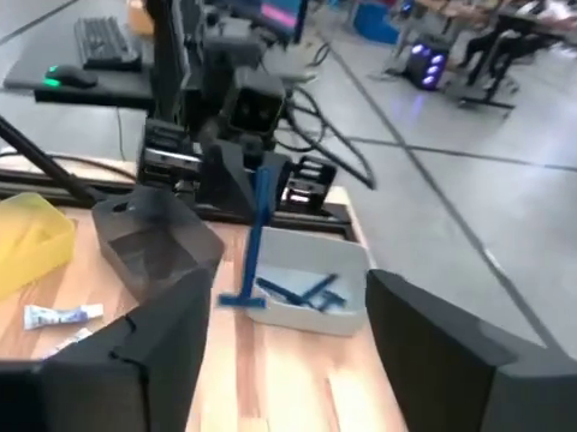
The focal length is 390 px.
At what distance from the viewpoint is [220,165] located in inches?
12.49

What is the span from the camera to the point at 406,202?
2721 mm

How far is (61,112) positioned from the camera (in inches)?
99.21

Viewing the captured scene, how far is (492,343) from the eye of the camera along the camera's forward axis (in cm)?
6.8

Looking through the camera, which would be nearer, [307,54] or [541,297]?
[541,297]

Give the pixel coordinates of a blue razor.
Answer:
[254, 240]

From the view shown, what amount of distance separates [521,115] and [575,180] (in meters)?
1.375

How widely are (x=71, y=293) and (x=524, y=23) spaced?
4901mm

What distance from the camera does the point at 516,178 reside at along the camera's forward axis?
11.190 ft

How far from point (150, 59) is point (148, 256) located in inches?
25.85

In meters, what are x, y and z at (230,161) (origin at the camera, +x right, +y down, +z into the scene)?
(-0.048, -0.044, 0.315)

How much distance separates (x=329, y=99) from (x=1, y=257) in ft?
12.109

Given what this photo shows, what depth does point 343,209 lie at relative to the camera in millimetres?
850

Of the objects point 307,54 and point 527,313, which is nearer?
point 527,313

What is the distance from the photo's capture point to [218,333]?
56.1cm

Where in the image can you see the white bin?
(317, 304)

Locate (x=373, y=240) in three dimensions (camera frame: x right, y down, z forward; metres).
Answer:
(0.476, 0.141, 2.289)

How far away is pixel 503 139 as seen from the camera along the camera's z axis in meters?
4.003
